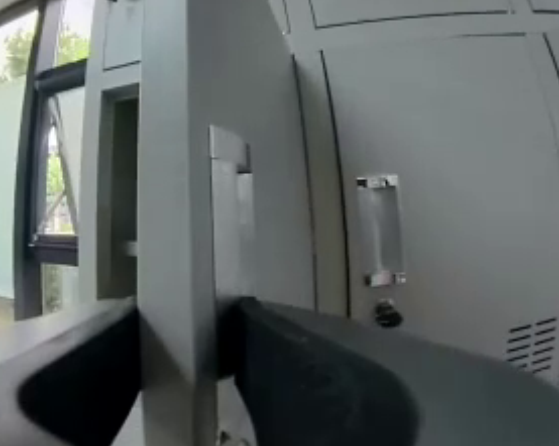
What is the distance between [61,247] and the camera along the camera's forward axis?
1100 mm

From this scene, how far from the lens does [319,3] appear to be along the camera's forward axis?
308 mm

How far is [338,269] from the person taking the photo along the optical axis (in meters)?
0.317

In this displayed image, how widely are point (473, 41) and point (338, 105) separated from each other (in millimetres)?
182

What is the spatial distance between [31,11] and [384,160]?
212.2 cm

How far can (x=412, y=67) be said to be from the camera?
0.305 metres

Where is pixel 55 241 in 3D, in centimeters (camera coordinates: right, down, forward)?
(-95.5, 12.6, 111.8)

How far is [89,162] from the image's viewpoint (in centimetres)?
33.5

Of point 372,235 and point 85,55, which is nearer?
point 372,235

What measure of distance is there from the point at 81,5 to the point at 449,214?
184.9 cm

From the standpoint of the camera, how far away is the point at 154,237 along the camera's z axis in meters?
0.096

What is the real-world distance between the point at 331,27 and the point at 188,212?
1.049 ft

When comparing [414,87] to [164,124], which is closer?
[164,124]

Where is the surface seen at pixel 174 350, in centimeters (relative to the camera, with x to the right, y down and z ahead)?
(-3.3, 4.4, 10.0)

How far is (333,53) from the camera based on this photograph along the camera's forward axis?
1.017 feet

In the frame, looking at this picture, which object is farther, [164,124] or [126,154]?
[126,154]

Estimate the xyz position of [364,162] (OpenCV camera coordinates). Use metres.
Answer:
(0.087, -0.059, 0.312)

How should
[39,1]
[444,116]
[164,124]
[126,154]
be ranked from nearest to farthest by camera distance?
[164,124], [444,116], [126,154], [39,1]

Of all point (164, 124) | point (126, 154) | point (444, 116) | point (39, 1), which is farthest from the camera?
point (39, 1)

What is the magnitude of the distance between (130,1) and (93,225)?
1.080ft

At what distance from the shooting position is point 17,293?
1.081m

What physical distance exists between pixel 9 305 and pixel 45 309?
0.310 m

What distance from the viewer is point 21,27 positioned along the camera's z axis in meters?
1.148
